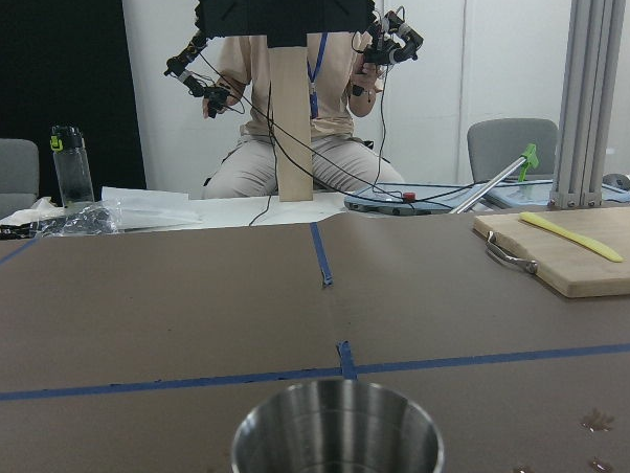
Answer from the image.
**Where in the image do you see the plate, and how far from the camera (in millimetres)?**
I don't see any plate in this image.

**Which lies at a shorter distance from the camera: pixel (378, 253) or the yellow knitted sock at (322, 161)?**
There isn't a yellow knitted sock in this view.

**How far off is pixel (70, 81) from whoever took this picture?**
2262 millimeters.

